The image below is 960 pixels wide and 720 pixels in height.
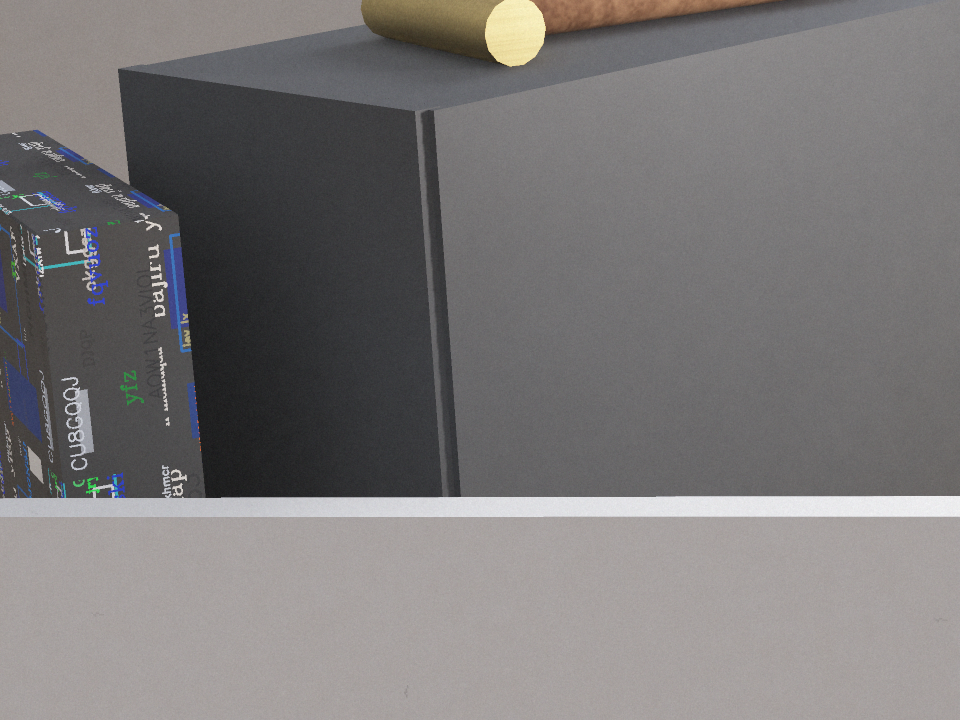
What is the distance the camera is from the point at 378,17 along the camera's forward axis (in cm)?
109.8

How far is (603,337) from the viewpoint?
3.334 feet

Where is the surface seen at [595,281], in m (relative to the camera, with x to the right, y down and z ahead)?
(0.044, -0.030, 1.009)

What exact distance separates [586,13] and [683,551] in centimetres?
30.6

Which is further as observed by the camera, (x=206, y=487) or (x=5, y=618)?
(x=206, y=487)

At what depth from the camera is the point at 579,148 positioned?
992mm

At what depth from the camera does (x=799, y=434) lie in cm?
110.1

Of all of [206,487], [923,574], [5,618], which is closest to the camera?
[923,574]

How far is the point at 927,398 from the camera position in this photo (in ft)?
3.785

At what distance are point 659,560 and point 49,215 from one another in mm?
263

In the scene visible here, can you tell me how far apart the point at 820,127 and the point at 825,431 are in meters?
0.129

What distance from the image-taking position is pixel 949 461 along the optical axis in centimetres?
117.1

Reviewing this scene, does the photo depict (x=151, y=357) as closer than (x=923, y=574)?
No

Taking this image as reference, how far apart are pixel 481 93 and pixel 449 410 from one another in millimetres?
117

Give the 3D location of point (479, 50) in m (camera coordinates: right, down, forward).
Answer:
(0.000, -0.120, 1.027)

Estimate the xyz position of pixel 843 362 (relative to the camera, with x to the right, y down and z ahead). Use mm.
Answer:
(153, 1, 1113)

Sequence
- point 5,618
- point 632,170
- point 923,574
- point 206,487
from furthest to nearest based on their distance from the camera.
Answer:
point 206,487
point 632,170
point 5,618
point 923,574

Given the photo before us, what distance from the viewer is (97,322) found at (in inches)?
37.24

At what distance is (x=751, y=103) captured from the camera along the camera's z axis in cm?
105.0

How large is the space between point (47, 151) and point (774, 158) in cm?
29.6

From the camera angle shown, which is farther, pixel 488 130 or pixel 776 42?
pixel 776 42

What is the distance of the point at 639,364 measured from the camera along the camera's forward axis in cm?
103.2

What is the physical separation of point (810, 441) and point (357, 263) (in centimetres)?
23.1
